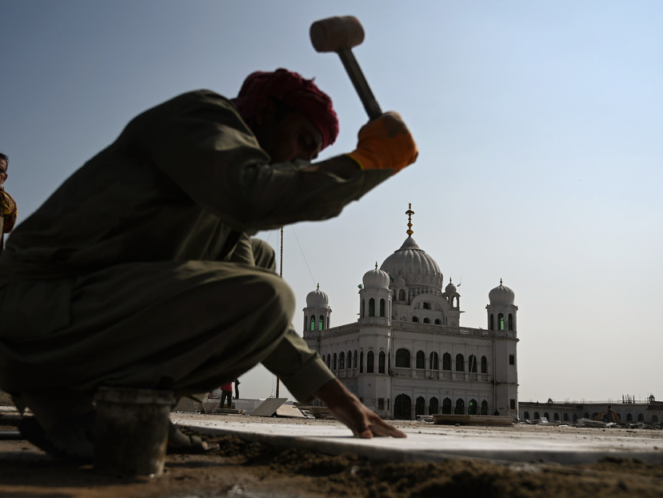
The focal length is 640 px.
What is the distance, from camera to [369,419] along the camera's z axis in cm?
242

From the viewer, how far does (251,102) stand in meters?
2.03

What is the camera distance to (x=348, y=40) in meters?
2.14

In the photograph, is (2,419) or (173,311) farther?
(2,419)

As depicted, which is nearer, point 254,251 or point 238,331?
point 238,331

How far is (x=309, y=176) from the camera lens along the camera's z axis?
1.64m

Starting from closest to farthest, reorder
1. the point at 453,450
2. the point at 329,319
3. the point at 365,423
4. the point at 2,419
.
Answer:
the point at 453,450, the point at 365,423, the point at 2,419, the point at 329,319

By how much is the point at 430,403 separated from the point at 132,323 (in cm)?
4636

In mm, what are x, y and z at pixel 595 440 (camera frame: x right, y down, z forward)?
(1198, 870, 2955)

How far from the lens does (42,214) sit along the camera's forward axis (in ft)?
5.74

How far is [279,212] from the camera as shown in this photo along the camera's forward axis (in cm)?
160

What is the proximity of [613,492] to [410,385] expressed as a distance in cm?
4492

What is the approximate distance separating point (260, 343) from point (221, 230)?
507mm

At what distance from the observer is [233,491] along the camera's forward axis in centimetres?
145

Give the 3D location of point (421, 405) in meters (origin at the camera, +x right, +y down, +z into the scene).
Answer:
(6.30, 11.02, 45.50)

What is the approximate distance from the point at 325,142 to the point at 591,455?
1259 mm

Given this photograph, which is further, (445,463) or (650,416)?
(650,416)

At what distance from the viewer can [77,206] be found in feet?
5.66

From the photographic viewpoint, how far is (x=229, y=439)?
8.44ft

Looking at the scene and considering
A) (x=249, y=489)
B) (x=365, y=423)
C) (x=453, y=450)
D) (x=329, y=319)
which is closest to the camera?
(x=249, y=489)

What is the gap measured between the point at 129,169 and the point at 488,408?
160 feet

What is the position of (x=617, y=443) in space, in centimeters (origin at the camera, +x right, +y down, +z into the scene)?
(117, 80, 267)

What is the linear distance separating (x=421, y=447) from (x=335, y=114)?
1.07m
